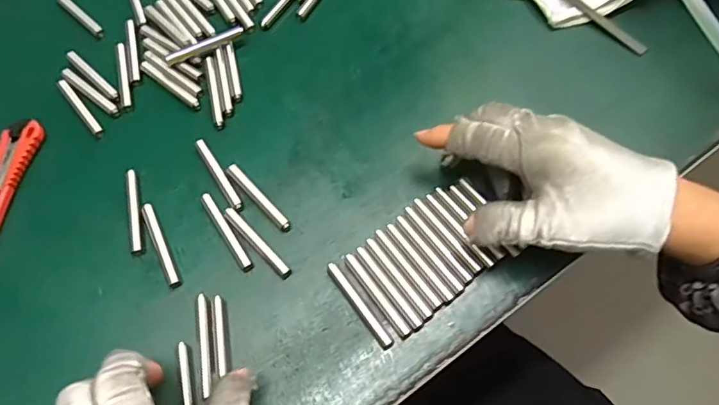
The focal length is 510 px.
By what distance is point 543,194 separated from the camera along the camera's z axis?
26.6cm

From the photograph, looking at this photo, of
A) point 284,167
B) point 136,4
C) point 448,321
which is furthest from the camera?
point 136,4

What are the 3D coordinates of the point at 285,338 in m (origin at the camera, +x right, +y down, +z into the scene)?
(-0.043, 0.079, 0.300)

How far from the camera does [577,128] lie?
0.278 metres

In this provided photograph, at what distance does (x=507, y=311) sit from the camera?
295mm

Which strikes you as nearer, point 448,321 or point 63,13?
point 448,321

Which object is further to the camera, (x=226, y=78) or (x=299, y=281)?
(x=226, y=78)

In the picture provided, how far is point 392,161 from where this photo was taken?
341 millimetres

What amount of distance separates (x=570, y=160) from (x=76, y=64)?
1.148 feet

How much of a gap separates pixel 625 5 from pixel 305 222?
279mm

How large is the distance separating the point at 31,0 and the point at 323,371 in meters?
0.380

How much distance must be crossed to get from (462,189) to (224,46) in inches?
8.06

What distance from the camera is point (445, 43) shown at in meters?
0.377

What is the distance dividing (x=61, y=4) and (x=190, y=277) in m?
0.261

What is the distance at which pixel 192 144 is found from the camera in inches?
13.80

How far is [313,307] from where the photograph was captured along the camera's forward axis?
12.00 inches

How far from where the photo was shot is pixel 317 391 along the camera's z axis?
0.938 ft

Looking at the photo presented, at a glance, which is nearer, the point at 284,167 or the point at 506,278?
the point at 506,278

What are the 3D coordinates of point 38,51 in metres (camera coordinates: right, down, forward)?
(-0.245, -0.115, 0.394)

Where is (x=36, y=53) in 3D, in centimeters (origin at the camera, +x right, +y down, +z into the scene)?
(-24.7, -11.4, 39.3)

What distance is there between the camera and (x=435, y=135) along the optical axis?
301mm

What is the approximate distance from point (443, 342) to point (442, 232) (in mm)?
64

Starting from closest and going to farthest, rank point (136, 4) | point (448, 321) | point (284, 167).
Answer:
point (448, 321)
point (284, 167)
point (136, 4)
